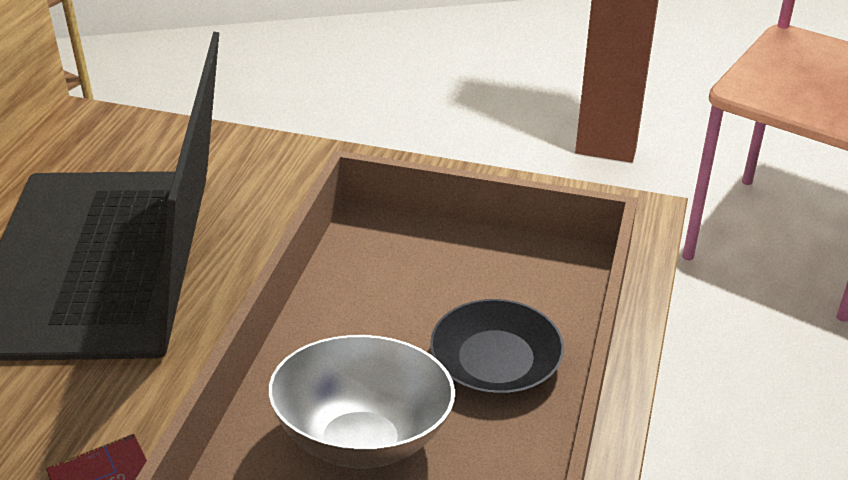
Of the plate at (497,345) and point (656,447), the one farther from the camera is point (656,447).
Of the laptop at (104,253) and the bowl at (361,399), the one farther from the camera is the laptop.
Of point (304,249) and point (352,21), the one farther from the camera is point (352,21).
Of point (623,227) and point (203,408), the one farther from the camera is point (623,227).
